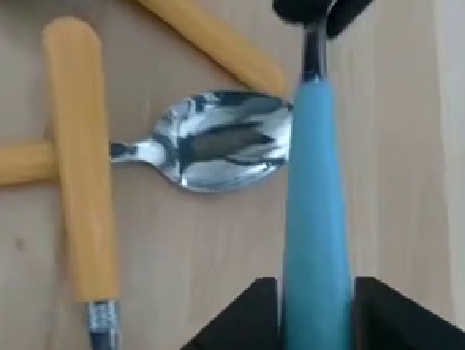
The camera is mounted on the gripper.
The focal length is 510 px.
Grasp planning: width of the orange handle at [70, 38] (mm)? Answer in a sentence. Edge to edge, the orange handle at [70, 38] spans 15 mm.
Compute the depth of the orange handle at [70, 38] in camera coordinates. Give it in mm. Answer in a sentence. In this image, the depth of the orange handle at [70, 38] is roughly 169 mm.
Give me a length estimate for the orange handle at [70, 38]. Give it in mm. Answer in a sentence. In real life, the orange handle at [70, 38] is about 93 mm long.
